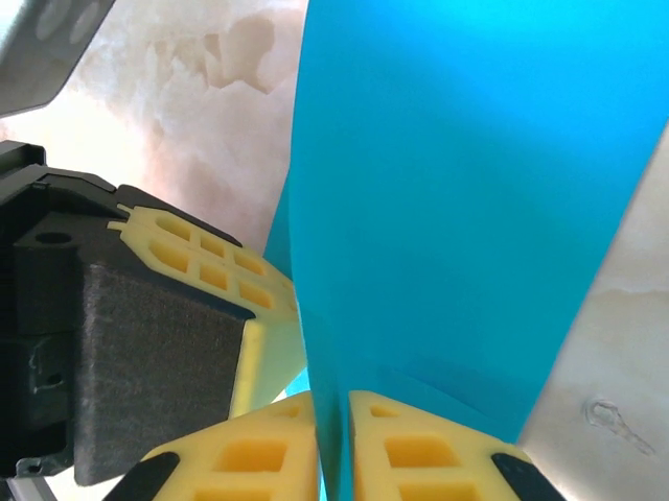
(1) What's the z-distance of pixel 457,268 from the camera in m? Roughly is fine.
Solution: 0.11 m
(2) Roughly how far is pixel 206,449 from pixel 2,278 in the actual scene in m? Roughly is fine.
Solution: 0.05 m
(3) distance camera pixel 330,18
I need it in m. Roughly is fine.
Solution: 0.13 m
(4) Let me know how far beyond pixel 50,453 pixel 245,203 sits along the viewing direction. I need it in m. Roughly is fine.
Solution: 0.06 m
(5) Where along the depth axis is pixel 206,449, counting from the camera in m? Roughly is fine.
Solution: 0.07 m
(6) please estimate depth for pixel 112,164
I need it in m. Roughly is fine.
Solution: 0.21 m
